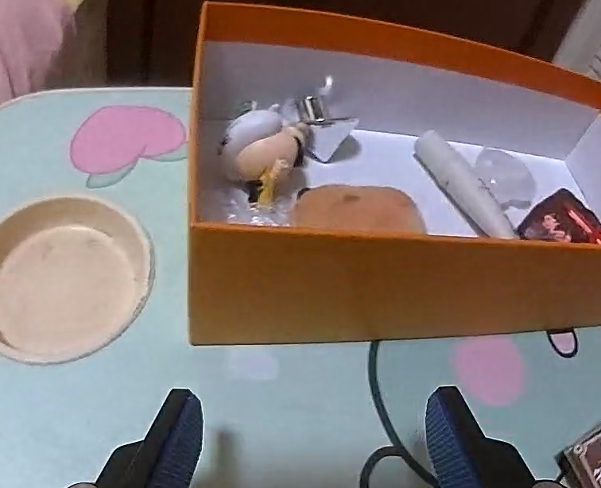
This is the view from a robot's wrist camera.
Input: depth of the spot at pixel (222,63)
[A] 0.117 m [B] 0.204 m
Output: B
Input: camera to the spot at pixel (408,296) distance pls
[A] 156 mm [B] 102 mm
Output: A
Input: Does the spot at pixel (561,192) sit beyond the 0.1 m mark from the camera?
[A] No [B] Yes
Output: B
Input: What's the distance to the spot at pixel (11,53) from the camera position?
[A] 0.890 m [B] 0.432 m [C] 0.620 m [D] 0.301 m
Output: B
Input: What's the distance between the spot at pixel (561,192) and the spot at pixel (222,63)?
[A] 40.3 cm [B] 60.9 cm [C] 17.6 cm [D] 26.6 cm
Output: C
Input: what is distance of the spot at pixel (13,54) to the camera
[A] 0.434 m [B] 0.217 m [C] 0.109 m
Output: A
